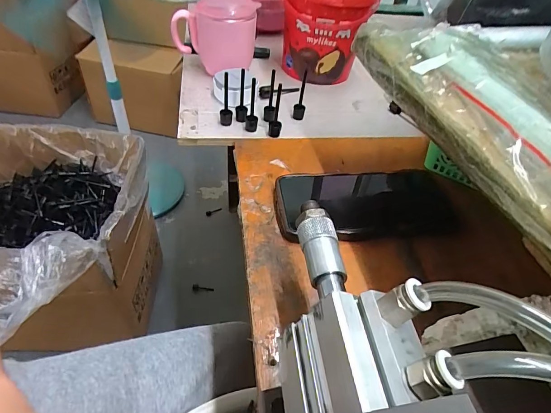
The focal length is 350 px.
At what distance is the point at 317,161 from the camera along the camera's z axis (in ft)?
1.240

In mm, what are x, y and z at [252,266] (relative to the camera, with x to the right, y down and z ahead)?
(-19, 48, 283)

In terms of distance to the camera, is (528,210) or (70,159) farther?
(70,159)

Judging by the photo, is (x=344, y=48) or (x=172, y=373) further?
(x=344, y=48)

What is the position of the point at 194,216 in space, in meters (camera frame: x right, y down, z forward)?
(-0.293, 0.035, 1.268)

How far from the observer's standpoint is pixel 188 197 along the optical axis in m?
1.320

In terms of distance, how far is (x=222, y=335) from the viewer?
1.424ft

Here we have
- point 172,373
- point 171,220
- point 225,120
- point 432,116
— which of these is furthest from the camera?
point 171,220

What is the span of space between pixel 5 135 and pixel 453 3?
3.086ft

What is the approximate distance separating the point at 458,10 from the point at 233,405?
491mm

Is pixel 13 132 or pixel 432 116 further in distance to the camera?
pixel 13 132

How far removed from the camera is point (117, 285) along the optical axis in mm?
714

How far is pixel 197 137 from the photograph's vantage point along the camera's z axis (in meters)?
0.404

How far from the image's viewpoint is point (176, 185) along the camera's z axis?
1.326 meters

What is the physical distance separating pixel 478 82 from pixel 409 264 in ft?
0.504

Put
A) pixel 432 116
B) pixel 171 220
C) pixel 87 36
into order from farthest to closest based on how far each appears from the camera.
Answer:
pixel 87 36, pixel 171 220, pixel 432 116

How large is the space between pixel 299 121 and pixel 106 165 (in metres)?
0.606

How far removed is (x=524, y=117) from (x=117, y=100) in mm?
1106

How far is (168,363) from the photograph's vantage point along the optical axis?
1.249 feet

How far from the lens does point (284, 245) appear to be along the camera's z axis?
0.300 m

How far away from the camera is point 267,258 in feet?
0.949

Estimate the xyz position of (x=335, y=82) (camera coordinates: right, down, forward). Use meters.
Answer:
(0.090, -0.186, 0.523)

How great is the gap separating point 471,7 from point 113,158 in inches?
30.34
